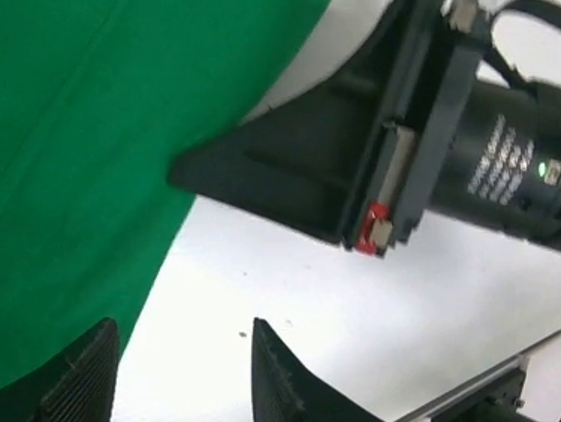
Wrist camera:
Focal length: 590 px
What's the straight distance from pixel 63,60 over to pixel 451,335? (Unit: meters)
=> 0.421 m.
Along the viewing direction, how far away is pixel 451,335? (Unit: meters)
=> 0.525 m.
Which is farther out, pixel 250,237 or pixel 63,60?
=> Pixel 250,237.
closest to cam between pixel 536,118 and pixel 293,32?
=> Pixel 536,118.
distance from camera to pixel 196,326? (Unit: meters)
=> 0.298 m.
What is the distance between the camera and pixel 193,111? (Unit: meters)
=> 0.260 m.
